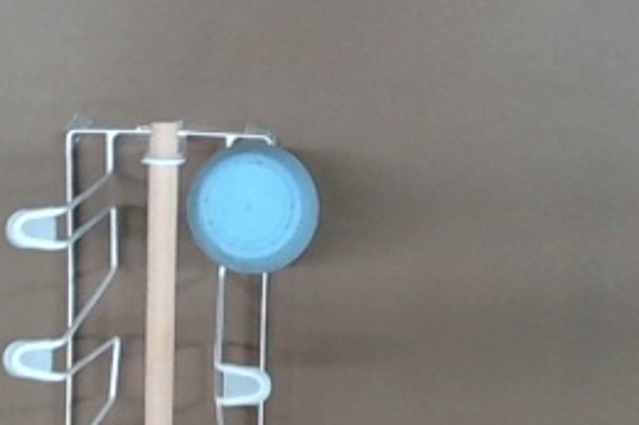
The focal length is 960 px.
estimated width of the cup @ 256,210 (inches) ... 2.6
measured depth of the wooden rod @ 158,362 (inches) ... 18.2
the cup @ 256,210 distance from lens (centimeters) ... 47.0
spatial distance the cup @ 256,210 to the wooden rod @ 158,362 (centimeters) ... 8.8
